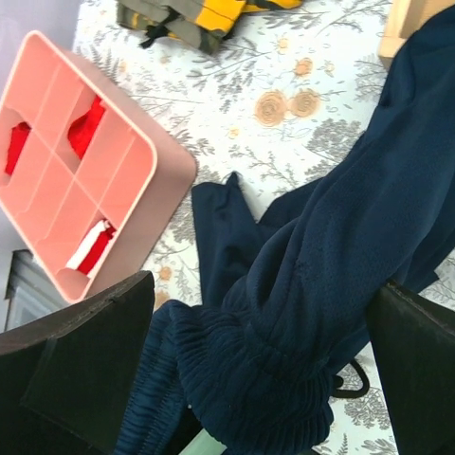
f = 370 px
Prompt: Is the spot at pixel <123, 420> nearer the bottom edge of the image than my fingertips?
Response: yep

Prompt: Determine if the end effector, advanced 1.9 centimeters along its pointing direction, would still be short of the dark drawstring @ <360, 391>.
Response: yep

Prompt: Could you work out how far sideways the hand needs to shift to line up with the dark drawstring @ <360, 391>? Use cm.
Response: right 10.0

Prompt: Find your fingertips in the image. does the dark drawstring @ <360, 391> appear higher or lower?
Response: lower

